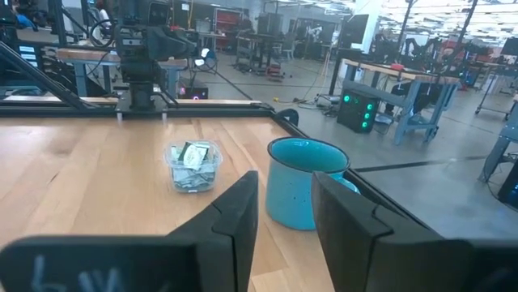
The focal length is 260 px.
Please estimate the fingertips' distance from the bin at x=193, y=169. No need to be exact. Write numbers in words. Three hundred two millimetres.
